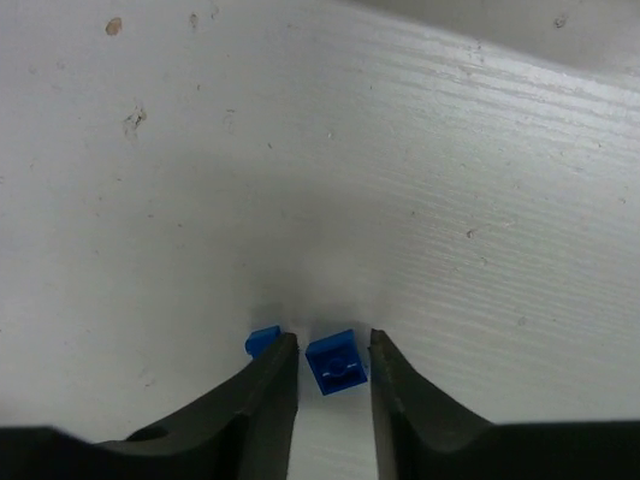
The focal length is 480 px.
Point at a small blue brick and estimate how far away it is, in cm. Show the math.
Pixel: (336, 361)
Opposite edges: (327, 336), (344, 388)
Size in pixels = √((344 − 327)² + (388 − 336)²) = 55 px
Actual size ≈ 1.8 cm
Depth = focal length × actual size / size in pixels = 480 × 1.8 / 55 = 15.7 cm
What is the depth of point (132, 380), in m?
0.168
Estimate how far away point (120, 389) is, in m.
0.169
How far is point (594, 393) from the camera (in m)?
0.158
